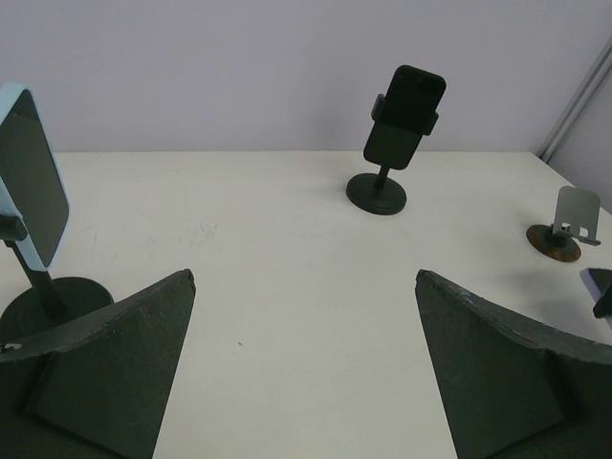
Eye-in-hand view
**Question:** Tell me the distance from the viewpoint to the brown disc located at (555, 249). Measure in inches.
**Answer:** Around 25.5in.

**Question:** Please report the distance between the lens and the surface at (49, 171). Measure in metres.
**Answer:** 0.313m, roughly.

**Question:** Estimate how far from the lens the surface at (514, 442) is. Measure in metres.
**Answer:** Around 0.080m.

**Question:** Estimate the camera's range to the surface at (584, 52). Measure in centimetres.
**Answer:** Depth: 79.7cm.

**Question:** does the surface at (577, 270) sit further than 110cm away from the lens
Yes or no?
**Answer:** No.

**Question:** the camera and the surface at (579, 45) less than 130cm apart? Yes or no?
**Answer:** Yes.

